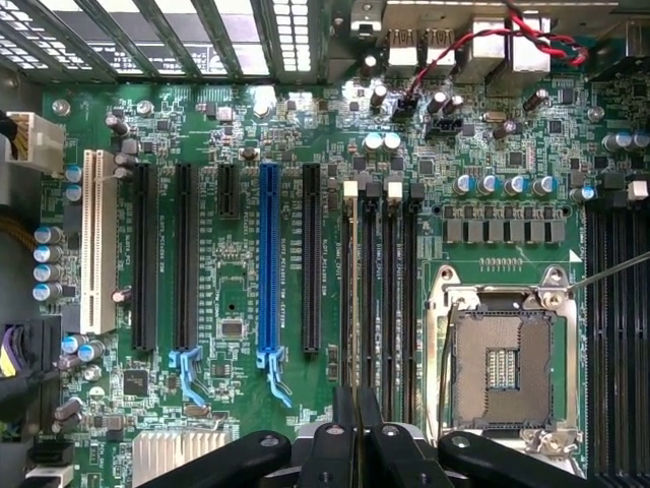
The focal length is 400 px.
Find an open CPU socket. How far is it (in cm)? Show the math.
Pixel: (504, 367)
Edges: (427, 359), (577, 359)
Size in pixels = 577 - 427 = 150 px
Physical size ≈ 7.7 cm
Distance = focal length · physical size / size in pixels = 400 · 7.7 / 150 = 20.5 cm
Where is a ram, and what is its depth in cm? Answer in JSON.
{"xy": [353, 306], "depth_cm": 19.6}
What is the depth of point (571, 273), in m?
0.202
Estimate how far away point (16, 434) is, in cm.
17.1
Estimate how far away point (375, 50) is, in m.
0.199
